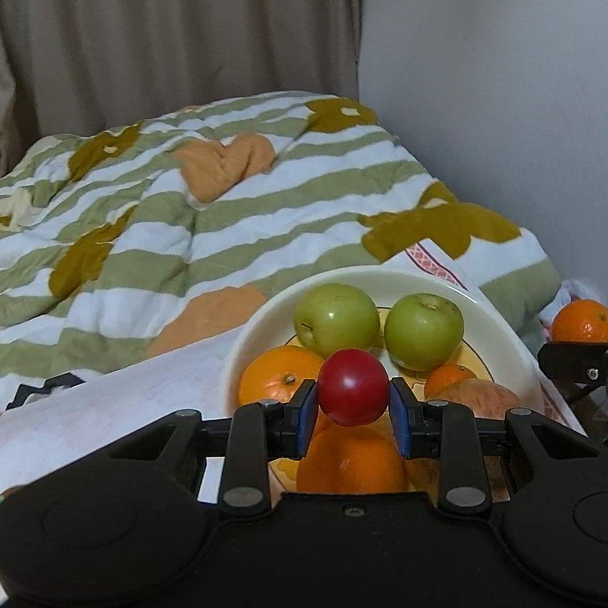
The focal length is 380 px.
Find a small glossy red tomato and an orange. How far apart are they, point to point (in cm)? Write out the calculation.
Small glossy red tomato: at (354, 383), depth ≈ 14.0 cm
Orange: at (584, 321), depth ≈ 15.4 cm
Gap across the image ≈ 10.9 cm
Depth gap = 15.4 − 14.0 = 1.4 cm
Distance = √(gap across the image² + depth gap²) = √(10.9² + 1.4²) = 11.0 cm
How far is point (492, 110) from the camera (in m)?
0.71
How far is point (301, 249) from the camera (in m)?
0.54
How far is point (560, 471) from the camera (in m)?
0.06
